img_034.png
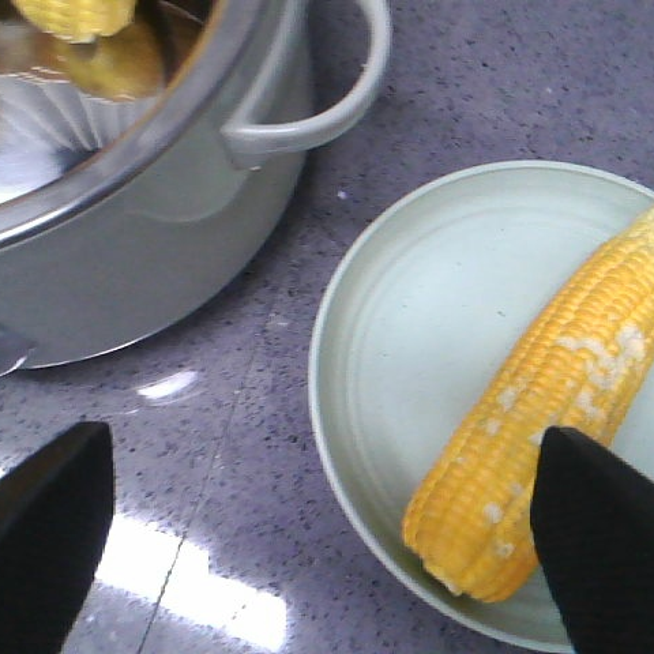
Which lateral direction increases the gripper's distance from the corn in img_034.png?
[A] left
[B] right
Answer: [A]
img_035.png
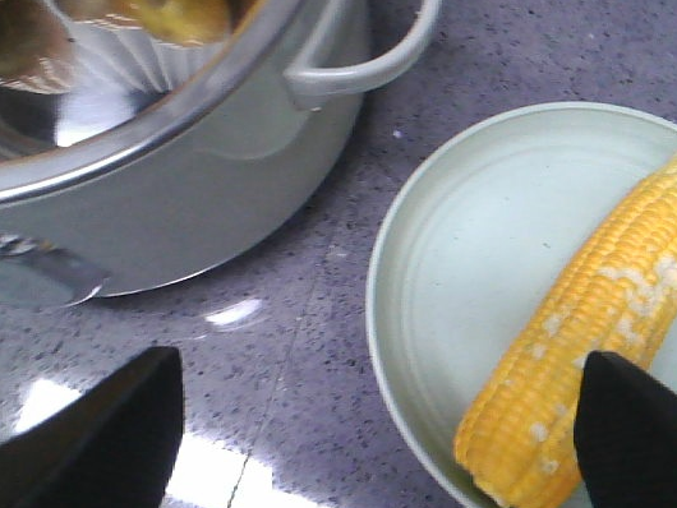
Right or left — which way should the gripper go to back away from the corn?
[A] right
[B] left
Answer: [B]
